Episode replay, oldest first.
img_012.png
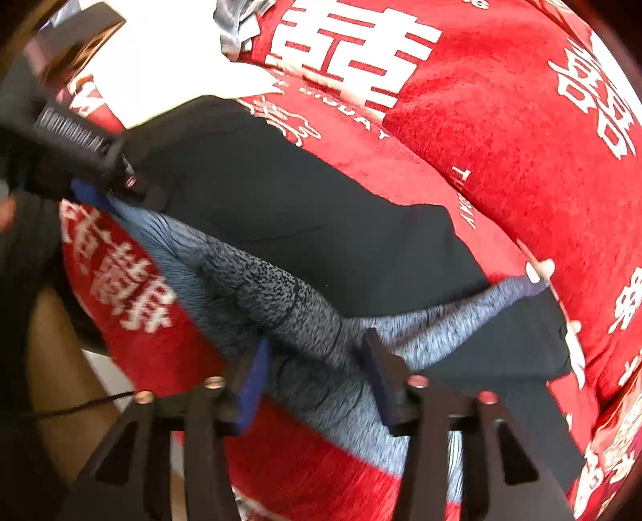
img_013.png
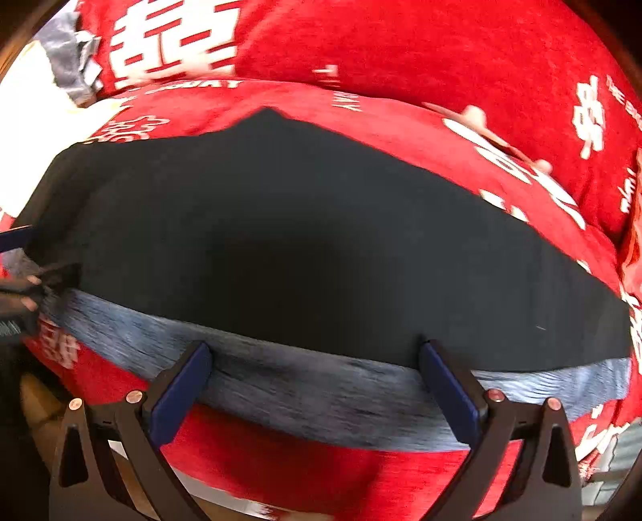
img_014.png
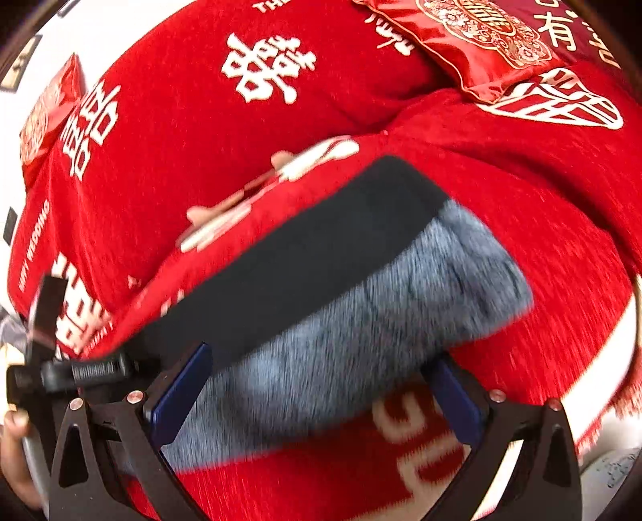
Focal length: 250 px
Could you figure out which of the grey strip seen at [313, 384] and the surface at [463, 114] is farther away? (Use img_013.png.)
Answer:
surface at [463, 114]
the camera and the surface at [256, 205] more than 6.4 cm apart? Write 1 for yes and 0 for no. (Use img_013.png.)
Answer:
1
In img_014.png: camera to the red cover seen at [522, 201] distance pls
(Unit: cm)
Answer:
12.3
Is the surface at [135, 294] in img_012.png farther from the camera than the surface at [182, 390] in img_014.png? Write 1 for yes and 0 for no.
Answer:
1
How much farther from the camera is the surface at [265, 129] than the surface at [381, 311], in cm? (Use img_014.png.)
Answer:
25.6
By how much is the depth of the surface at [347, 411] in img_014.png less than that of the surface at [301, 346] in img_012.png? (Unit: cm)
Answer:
2.2
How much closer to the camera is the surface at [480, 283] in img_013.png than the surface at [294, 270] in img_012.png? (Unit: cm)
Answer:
3.8
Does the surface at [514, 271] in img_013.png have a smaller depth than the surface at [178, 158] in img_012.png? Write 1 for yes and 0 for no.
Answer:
1
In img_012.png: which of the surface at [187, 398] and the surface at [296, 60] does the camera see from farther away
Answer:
surface at [296, 60]
